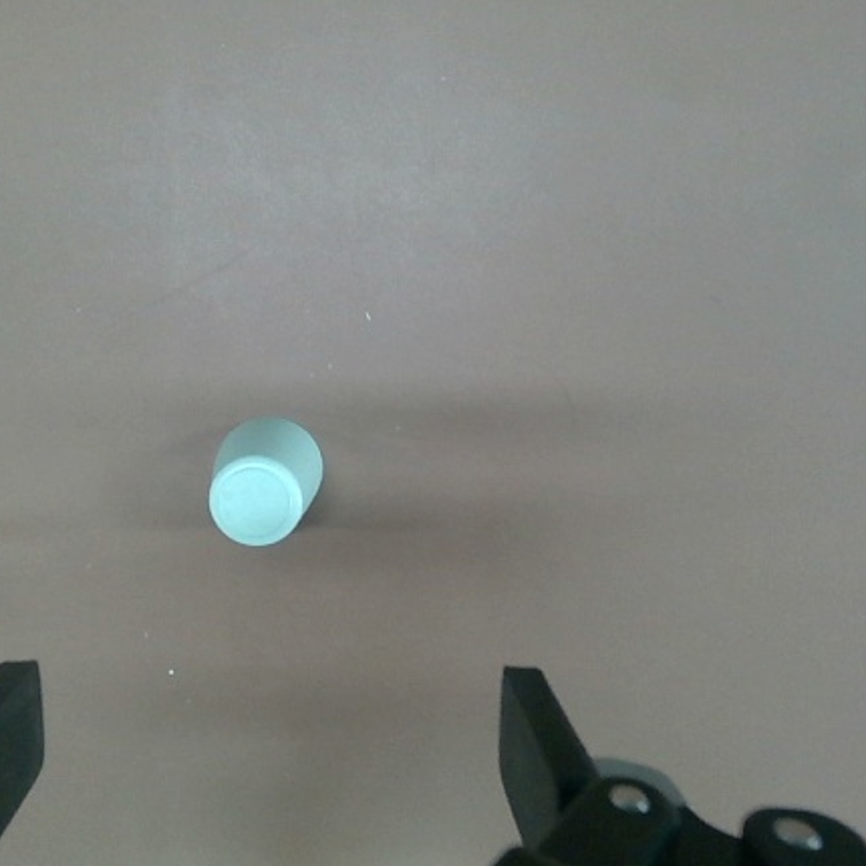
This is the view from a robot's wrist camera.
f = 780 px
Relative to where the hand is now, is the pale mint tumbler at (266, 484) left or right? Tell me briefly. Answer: Easy: left.
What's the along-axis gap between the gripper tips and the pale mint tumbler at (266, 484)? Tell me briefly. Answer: The pale mint tumbler at (266, 484): 300 mm.
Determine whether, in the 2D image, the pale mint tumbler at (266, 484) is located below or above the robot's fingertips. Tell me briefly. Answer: The pale mint tumbler at (266, 484) appears above the robot's fingertips in the 2D image.
